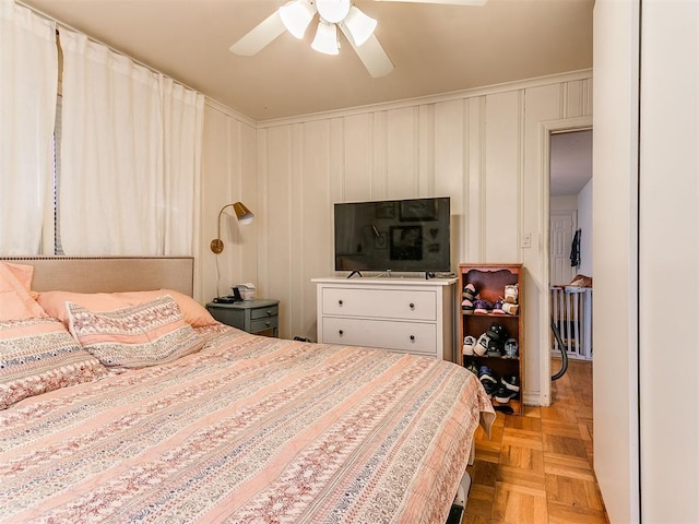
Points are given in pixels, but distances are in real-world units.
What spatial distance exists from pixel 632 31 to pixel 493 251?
2123 mm

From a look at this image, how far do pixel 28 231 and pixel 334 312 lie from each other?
6.78ft

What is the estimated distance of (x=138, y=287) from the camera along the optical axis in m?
2.70

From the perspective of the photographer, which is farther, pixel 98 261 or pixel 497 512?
pixel 98 261

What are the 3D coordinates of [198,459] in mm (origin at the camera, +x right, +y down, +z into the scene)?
(-386, 503, 1030)

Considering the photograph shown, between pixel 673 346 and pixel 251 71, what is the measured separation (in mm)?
2955

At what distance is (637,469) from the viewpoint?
4.35 feet

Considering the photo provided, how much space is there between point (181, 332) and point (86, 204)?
109 centimetres

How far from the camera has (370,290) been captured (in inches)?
126

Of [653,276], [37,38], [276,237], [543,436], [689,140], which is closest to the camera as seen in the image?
[689,140]

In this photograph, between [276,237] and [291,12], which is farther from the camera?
[276,237]

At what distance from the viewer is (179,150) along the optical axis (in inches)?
123

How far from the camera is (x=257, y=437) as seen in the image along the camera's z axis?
1.16 meters

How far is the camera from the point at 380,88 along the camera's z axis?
10.8ft

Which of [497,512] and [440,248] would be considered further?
[440,248]

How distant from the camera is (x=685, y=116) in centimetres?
92

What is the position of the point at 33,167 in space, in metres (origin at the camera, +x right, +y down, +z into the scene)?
(-1.72, -0.51, 2.20)

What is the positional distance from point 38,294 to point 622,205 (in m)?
2.66

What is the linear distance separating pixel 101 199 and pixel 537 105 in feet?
10.6

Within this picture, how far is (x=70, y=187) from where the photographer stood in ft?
7.91

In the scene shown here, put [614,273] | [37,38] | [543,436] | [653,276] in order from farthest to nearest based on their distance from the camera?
[543,436]
[37,38]
[614,273]
[653,276]

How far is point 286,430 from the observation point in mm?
1200

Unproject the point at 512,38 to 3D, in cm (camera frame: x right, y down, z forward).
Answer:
(102, -139, 252)
